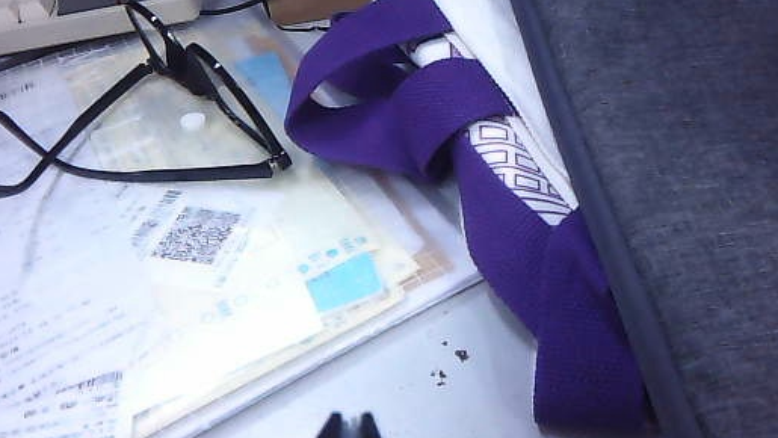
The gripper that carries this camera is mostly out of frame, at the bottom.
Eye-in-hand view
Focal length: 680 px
- Does aligning the hand with the temples @ (120, 172) involve moving right? (Y/N)
- N
- What's the left-right separation from the fingertips to the purple strap @ (481, 183)?
- right 0.03 m
- If the hand keeps moving straight where it points, how far until the fingertips are level with the purple strap @ (481, 183)?
- 0.15 m
